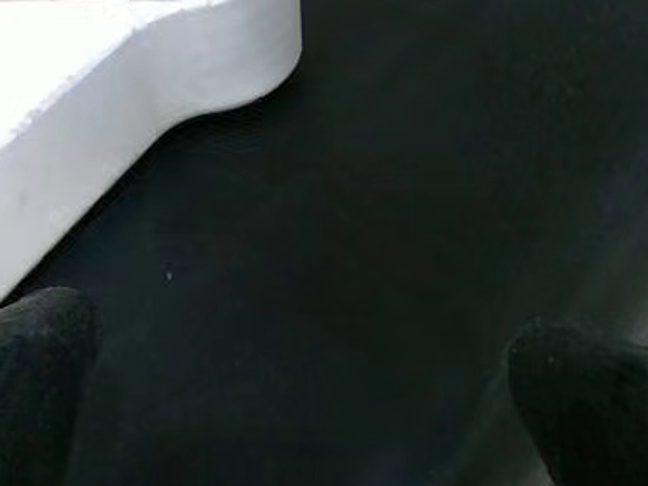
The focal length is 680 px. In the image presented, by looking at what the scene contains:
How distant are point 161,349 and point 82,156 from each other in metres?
0.05

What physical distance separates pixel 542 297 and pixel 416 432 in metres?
0.05

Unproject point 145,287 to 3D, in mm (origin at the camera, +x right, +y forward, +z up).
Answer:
(-45, 166, -11)

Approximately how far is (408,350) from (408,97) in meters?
0.09

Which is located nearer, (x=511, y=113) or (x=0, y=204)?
(x=0, y=204)

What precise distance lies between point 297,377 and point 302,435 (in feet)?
0.04

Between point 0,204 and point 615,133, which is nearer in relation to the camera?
point 0,204

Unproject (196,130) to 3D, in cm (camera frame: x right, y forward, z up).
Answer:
(-3.9, 20.1, 3.4)

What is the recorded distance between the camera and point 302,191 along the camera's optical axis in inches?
7.36

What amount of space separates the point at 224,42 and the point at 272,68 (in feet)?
0.07

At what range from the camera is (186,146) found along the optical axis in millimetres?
197

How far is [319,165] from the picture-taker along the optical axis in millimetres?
193

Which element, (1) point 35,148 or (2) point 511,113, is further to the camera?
(2) point 511,113

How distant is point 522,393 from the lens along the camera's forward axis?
101 mm

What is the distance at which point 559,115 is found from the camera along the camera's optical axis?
20.7 cm

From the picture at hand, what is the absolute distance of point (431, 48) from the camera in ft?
0.74

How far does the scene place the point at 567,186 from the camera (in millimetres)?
191

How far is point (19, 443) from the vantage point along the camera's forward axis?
0.227 ft

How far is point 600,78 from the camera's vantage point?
8.55 inches

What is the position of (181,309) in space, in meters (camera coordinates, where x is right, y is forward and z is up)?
(-0.035, 0.163, -0.016)

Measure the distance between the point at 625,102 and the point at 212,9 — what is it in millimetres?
127
